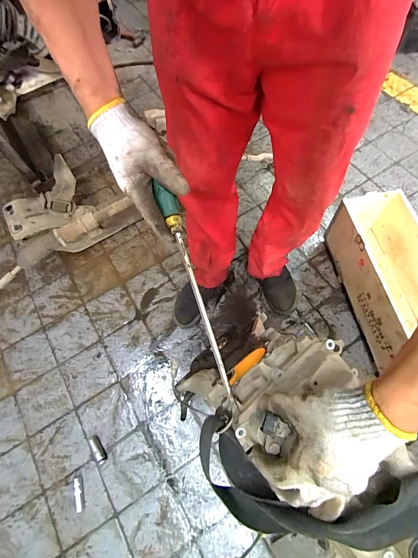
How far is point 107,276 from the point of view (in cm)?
108.1

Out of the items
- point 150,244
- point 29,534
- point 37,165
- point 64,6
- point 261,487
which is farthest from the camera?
point 37,165

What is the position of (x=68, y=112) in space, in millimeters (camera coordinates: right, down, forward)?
(-734, -865, 1487)

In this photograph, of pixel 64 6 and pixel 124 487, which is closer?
pixel 64 6

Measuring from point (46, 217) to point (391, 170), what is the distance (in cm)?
138.4

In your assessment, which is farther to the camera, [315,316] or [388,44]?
[315,316]

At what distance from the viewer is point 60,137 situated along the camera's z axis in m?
1.426

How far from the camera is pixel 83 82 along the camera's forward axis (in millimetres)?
341

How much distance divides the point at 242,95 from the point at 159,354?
758mm

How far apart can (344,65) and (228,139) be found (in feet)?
0.760

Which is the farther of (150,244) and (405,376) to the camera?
(150,244)

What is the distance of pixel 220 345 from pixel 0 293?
0.875 metres

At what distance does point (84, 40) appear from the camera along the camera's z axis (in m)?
0.333

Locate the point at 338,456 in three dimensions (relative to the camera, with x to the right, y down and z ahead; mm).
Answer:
(120, 164, 264)

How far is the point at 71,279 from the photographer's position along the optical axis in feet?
3.546

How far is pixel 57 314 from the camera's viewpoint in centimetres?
102.1

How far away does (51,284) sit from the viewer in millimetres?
1081

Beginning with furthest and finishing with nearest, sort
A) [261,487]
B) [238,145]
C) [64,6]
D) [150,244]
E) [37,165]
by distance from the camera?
[37,165]
[150,244]
[238,145]
[261,487]
[64,6]

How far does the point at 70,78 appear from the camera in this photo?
13.34 inches

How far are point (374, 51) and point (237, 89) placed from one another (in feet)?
0.655

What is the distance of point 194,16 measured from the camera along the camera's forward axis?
39.2 centimetres

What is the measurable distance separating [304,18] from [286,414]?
0.491 m

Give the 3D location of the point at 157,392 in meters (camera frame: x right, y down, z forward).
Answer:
(-0.163, 0.357, 0.900)
